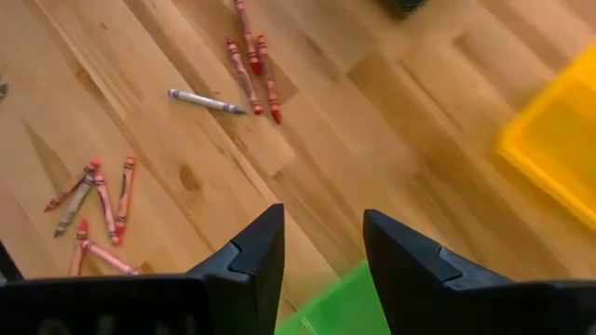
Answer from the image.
TCP approach offset of the grey crayon at pixel 84,187	22 cm
the yellow bin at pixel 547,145 camera depth	26 cm
the red crayon at pixel 91,167 along-axis offset from the gripper tips	23 cm
the red crayon at pixel 91,167 left-right relation to gripper	left
the yellow bin side relative to gripper (left/right)	right
